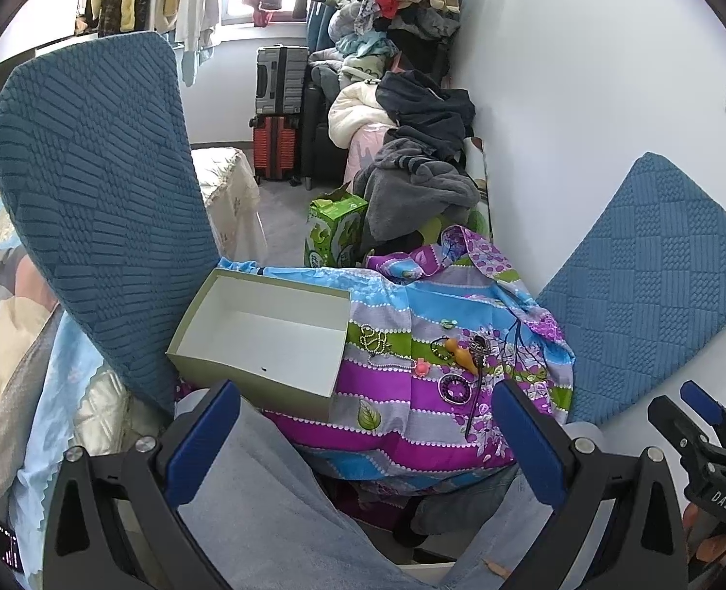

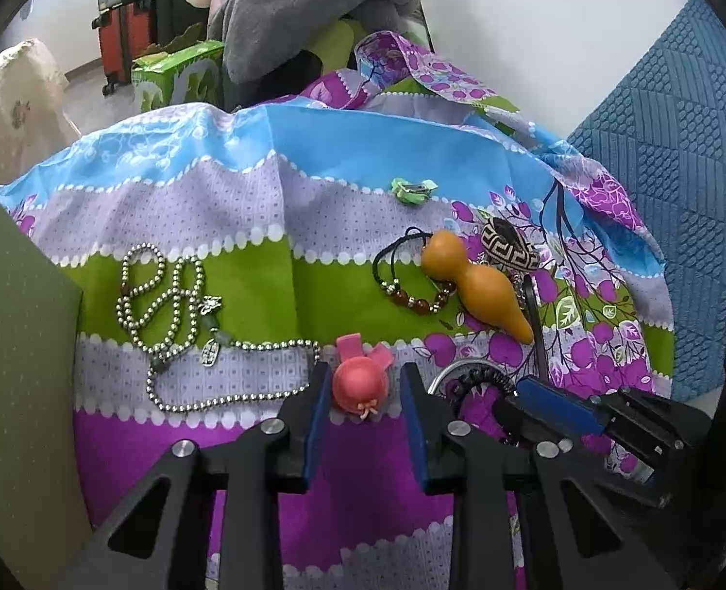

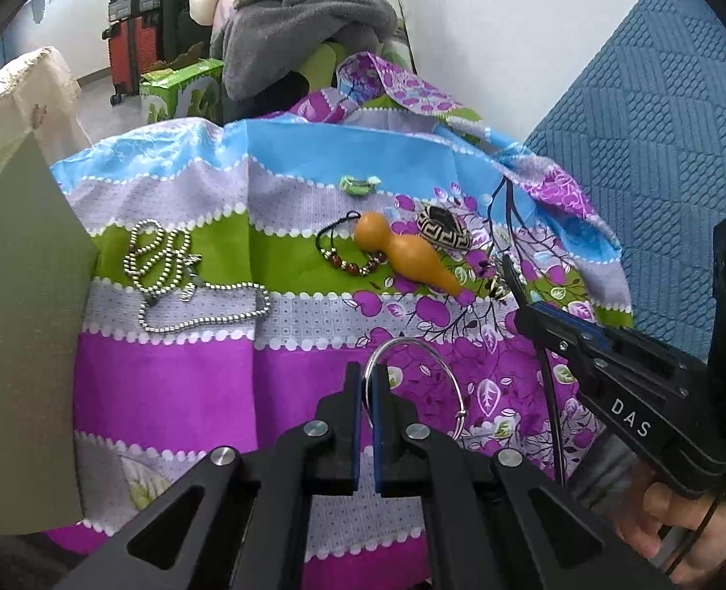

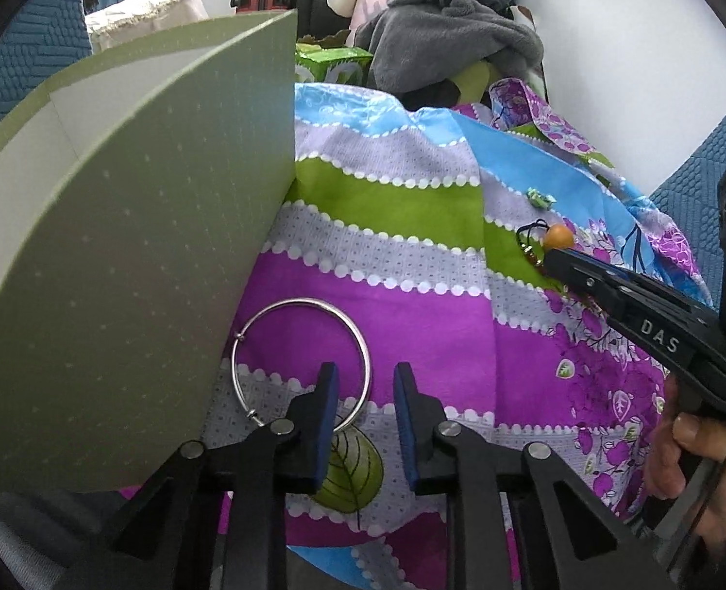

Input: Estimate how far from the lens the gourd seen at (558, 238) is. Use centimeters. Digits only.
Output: 18.5
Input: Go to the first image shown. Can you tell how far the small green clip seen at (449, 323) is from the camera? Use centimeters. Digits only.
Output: 59.2
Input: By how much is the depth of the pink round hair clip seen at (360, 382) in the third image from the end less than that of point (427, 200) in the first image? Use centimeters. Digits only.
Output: 65.8
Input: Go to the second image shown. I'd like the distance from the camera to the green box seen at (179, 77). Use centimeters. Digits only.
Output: 35.3
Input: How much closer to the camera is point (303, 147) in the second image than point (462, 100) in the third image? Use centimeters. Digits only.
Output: 32.1
